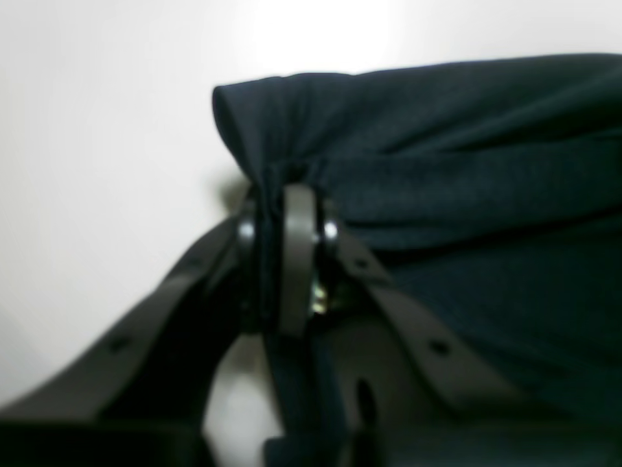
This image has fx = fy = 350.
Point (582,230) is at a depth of 15 cm.
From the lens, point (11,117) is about 15 cm away.
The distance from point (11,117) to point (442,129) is 19 cm.
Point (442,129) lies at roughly 14 cm from the camera.
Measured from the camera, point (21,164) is 15 cm away.
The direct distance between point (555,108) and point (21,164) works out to 23 cm.
